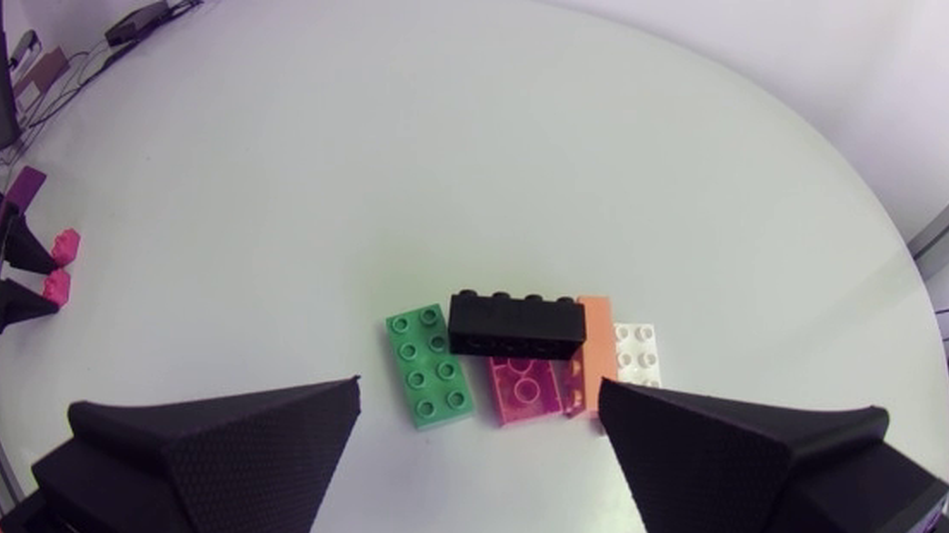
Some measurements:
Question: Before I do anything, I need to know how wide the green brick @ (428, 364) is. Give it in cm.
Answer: The estimated width of the green brick @ (428, 364) is 3.1 cm.

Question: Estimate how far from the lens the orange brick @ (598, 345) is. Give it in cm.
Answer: The orange brick @ (598, 345) has a depth from the camera of 19.8 cm.

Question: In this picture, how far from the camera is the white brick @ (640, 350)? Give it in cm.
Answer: The white brick @ (640, 350) is at a depth of 21.1 cm.

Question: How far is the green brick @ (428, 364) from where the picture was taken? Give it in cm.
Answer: The camera is separated from the green brick @ (428, 364) by 20.0 cm.

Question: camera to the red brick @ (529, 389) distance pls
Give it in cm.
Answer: The red brick @ (529, 389) sits 19.7 cm from the camera.

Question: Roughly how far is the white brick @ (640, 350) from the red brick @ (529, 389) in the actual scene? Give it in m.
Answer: In the real scene, the white brick @ (640, 350) and the red brick @ (529, 389) are separated by 0.070 m, point to point.

